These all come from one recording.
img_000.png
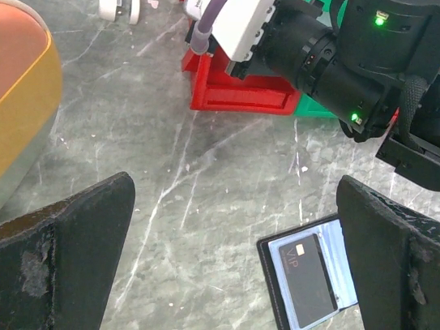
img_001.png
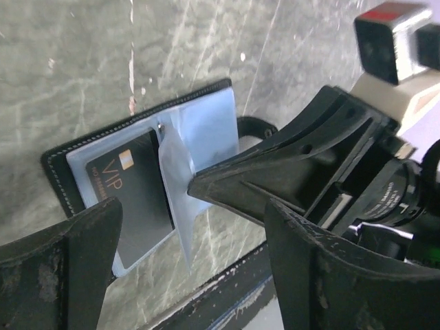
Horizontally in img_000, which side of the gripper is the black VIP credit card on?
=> right
